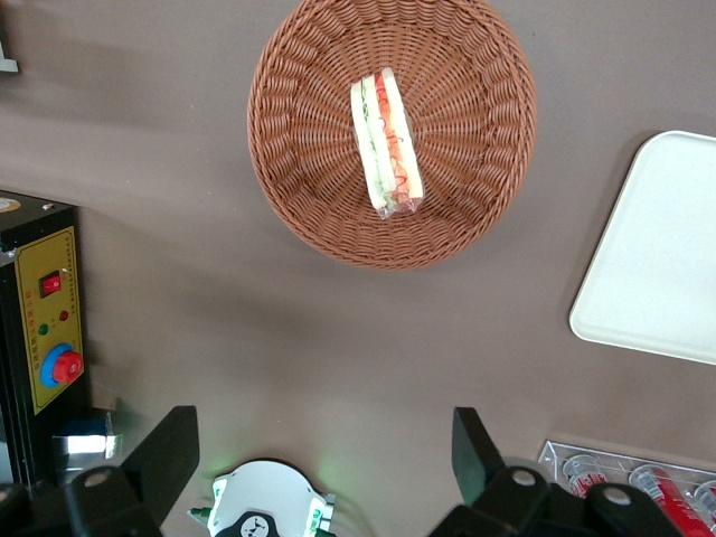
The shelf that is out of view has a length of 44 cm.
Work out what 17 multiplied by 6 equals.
17 multiplied by 6 equals 102.
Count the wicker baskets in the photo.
Just one
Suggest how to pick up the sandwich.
Grip its sides gently, without squashing it
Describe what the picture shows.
A wrapped sandwich sits in a round wicker basket on a grey surface, with a white tray, some red and silver cans in a clear container, a black and yellow control box and a white device around it, and black gripper parts along the bottom edge.
Are the camera and the sandwich at (388, 144) separated by more than 0.2 m?
Yes
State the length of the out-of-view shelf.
The shelf is 44 cm long.
